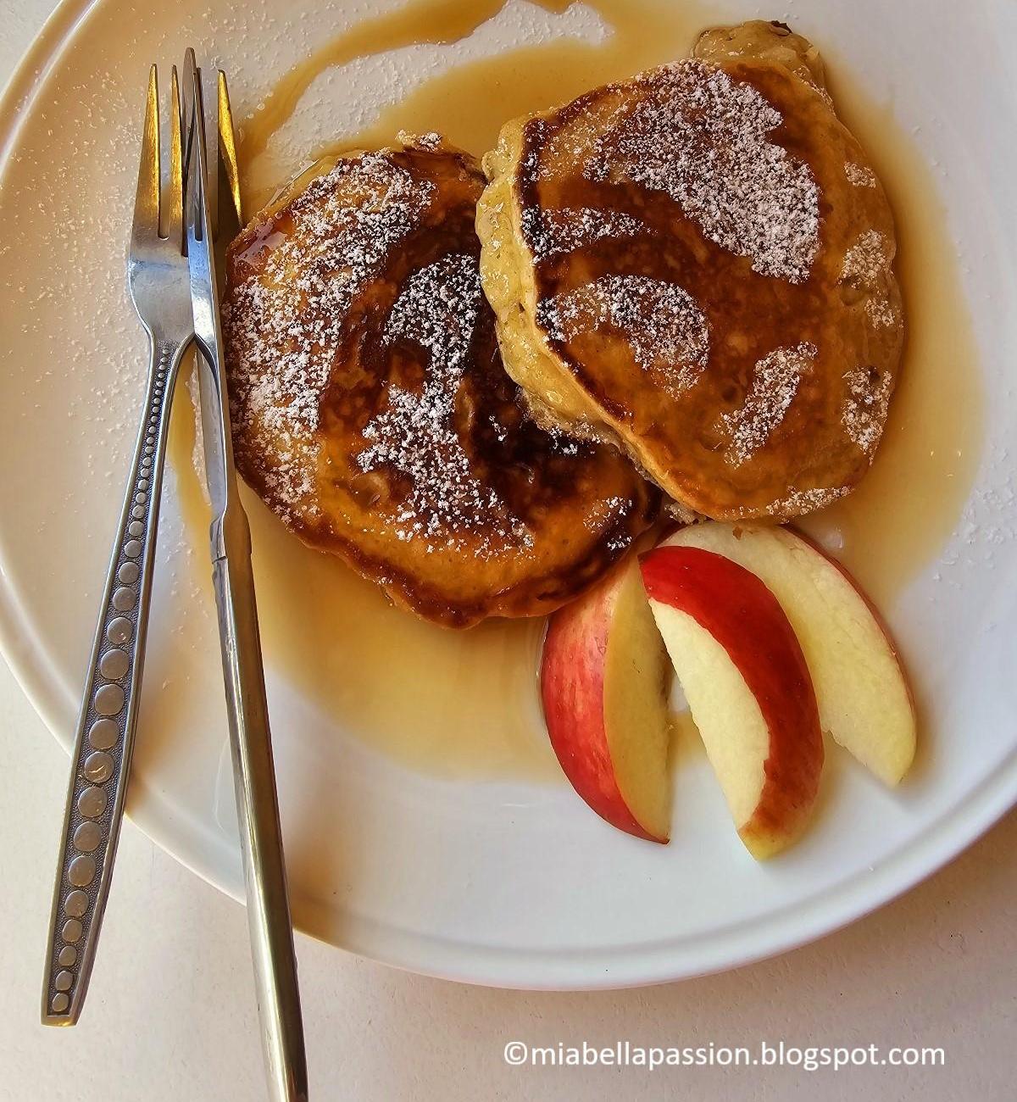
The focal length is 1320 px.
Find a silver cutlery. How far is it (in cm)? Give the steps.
Location: (121, 587)
Edge pixels: (69, 1024), (175, 72)
Apparent span = sqrt((175 - 69)^2 + (1024 - 72)^2) = 958 px
Physical span: about 18.5 cm
Distance from the camera = focal length * physical span / apparent span = 1320 * 18.5 / 958 = 25.5 cm
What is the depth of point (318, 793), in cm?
25.8
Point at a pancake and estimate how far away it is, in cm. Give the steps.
Location: (702, 275)
Edge pixels: (623, 85), (799, 513)
Apparent span = sqrt((799 - 623)^2 + (513 - 85)^2) = 463 px
Physical span: about 9.2 cm
Distance from the camera = focal length * physical span / apparent span = 1320 * 9.2 / 463 = 26.2 cm
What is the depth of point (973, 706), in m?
0.258
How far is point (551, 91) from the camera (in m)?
0.297
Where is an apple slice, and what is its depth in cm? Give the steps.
Location: (741, 690)
Edge pixels: (689, 547), (795, 837)
Apparent span = sqrt((795 - 689)^2 + (837 - 547)^2) = 309 px
Physical span: about 6.0 cm
Distance from the camera = focal length * physical span / apparent span = 1320 * 6.0 / 309 = 25.6 cm
